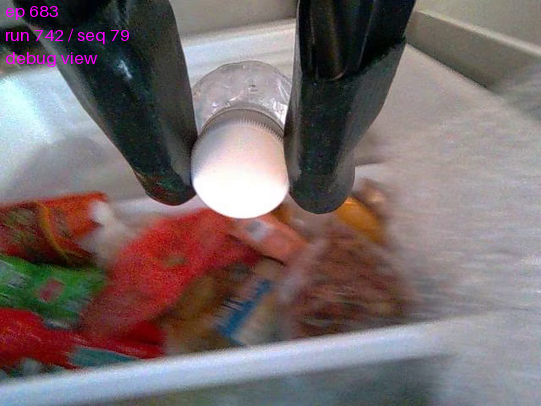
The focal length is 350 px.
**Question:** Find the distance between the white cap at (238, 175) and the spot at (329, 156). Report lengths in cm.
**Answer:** 2.8

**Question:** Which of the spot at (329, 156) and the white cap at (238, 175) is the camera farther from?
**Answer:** white cap at (238, 175)

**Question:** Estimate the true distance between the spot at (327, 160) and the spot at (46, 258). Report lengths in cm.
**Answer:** 42.3

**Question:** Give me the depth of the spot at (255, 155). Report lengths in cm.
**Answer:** 8.8

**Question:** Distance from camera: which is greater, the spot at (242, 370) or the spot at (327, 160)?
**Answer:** spot at (242, 370)

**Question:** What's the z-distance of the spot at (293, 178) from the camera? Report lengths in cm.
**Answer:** 8.4

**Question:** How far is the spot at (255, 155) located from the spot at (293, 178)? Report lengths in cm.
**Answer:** 1.2

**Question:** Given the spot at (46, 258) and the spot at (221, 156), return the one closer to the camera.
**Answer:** spot at (221, 156)

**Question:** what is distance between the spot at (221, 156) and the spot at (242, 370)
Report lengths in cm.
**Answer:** 20.0

